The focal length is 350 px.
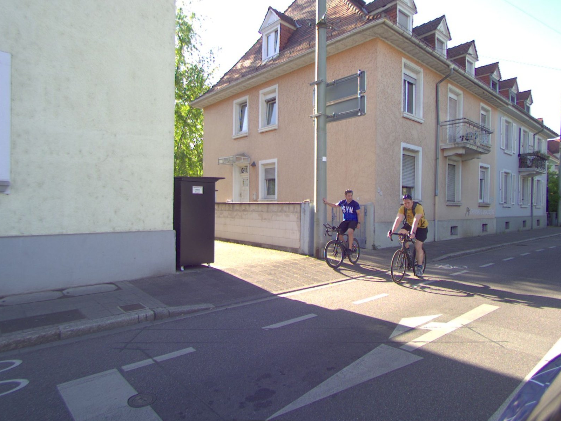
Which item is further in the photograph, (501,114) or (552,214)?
(552,214)

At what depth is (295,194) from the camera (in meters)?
15.2

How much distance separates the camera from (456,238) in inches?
643

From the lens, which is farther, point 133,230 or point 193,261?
point 193,261

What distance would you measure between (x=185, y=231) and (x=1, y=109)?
146 inches

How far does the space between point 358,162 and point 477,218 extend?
9643 mm

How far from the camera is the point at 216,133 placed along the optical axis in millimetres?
19710

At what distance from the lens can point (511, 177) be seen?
918 inches

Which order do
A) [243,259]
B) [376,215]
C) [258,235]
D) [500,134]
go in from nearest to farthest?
[243,259] → [258,235] → [376,215] → [500,134]

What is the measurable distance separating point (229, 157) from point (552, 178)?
31171mm

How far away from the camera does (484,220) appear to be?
19.5 m

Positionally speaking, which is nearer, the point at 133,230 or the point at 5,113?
the point at 5,113

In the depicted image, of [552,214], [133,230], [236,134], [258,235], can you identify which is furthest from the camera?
[552,214]

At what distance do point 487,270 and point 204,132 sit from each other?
16.3 metres

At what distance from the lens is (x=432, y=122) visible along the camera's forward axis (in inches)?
595

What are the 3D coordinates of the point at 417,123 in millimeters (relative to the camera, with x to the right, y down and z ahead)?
(5388, -3324, 14119)

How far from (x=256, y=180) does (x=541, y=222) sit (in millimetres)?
24453

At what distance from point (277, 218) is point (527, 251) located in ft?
30.3

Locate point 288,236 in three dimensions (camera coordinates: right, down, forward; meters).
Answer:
(0.21, 0.76, 10.59)

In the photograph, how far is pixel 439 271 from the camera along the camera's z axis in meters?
8.67

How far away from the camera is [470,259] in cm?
1089

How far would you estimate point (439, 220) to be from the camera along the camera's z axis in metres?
15.5

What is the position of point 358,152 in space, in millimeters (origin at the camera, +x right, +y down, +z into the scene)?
(2819, -2020, 12842)
